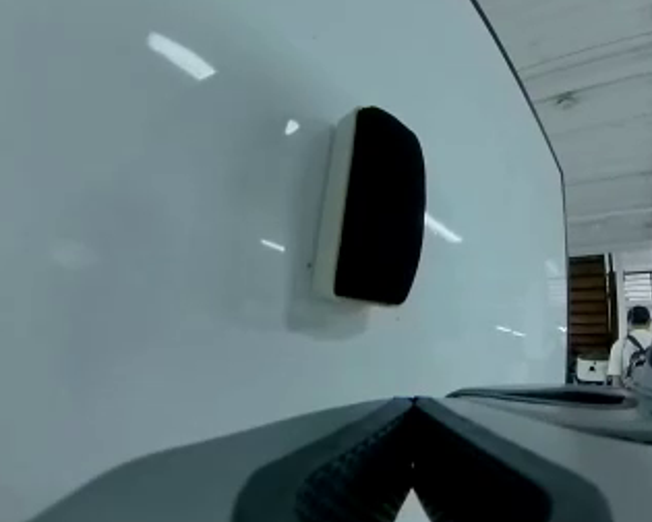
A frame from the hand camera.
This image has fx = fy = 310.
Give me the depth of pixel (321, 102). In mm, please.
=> 189 mm
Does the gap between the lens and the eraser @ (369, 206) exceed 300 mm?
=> Nope
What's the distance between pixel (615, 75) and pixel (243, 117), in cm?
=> 240.4 cm
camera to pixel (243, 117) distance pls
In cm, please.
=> 15.6 cm
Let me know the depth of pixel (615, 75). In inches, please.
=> 48.9 in
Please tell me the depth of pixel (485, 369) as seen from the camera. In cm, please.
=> 30.1 cm
